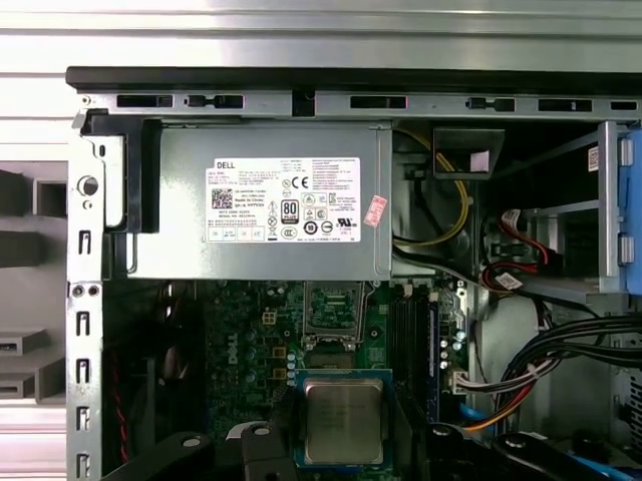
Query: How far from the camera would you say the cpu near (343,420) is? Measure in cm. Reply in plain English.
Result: Somewhere near 14.9 cm.
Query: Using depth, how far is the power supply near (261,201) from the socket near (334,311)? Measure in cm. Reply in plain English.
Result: Around 16.7 cm, point to point.
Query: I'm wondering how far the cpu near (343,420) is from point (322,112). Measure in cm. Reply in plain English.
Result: Roughly 13.6 cm.
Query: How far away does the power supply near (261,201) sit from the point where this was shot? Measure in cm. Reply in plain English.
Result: I'd say 19.9 cm.
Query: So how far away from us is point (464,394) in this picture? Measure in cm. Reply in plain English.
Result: 32.2 cm.
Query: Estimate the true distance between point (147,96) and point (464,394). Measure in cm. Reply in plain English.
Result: Straight line: 30.8 cm.
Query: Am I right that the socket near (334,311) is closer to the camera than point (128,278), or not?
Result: no
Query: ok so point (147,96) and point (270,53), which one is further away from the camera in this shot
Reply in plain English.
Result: Point (270,53), it's more distant.
